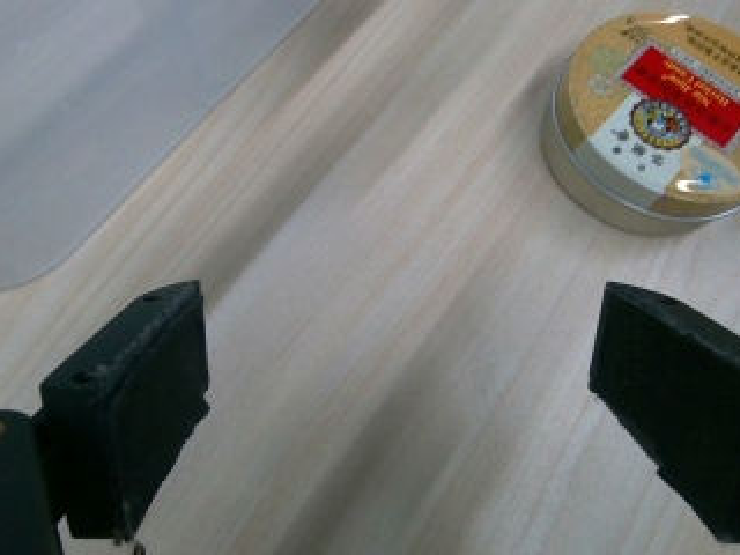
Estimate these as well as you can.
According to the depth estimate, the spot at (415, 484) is 0.136 m from the camera.
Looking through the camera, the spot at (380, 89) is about 0.175 m away.
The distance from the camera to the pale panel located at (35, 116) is 0.163 m.
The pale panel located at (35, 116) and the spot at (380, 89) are 0.116 m apart.
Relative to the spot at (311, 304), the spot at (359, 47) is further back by 0.031 m.
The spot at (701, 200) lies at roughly 0.141 m from the camera.
